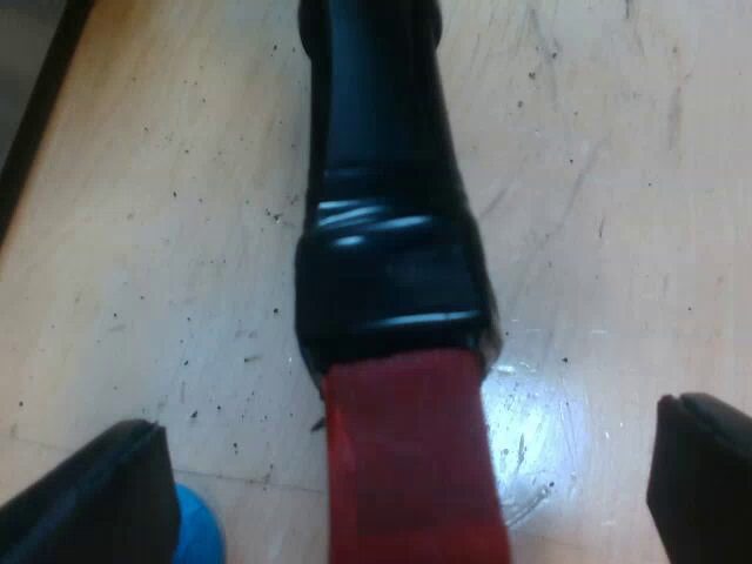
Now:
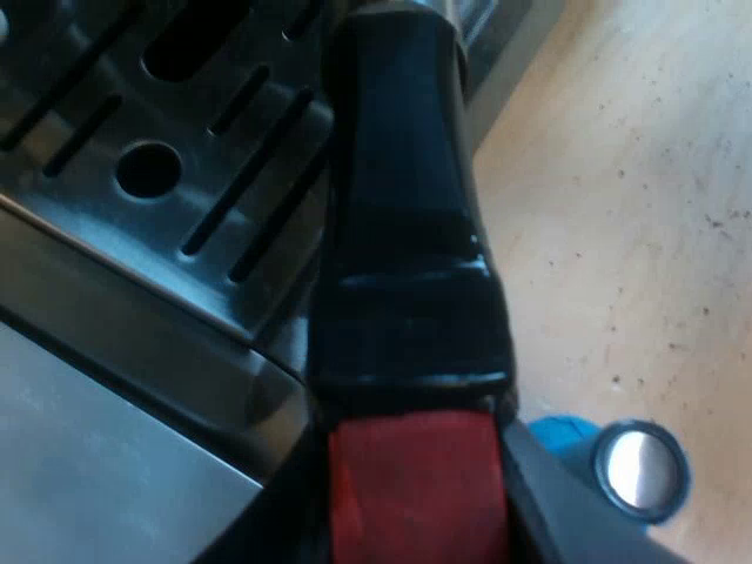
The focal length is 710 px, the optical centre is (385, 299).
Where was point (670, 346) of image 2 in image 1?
[245, 360]
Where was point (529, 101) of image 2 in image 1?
[72, 147]
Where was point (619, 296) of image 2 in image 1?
[189, 326]
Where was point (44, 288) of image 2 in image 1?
out of view
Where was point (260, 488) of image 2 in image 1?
on the gripper
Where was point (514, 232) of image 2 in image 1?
[74, 294]
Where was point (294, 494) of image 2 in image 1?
on the gripper
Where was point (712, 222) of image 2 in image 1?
[273, 215]
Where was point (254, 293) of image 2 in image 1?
out of view
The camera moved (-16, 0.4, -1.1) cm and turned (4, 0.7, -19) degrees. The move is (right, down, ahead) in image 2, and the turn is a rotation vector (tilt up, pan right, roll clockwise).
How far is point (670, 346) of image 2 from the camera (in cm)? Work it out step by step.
Same point in image 1: (245, 360)
Lens distortion: small
Corrected for the turn = (245, 360) rotated by (-4, -0.7, 19) degrees = (215, 359)
Parallax in x = 215 − 670 = -455 px
Pixels from centre = 215 − 385 = -170 px
Depth = (focal length × move right − pixels from centre × move ahead) / parallax = (710 × (-16) − (-170) × (-1.1)) / (-455) = (-11360 − 187) / (-455) = -11547 / (-455) = 25.4 cm
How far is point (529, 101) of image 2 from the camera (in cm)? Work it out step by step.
Same point in image 1: (72, 147)
Lens distortion: small
Corrected for the turn = (72, 147) rotated by (-4, -0.7, 19) degrees = (125, 103)
Parallax in x = 125 − 529 = -404 px
Pixels from centre = 125 − 385 = -260 px
Depth = (focal length × move right − pixels from centre × move ahead) / parallax = (710 × (-16) − (-260) × (-1.1)) / (-404) = (-11360 − 286) / (-404) = -11646 / (-404) = 28.8 cm
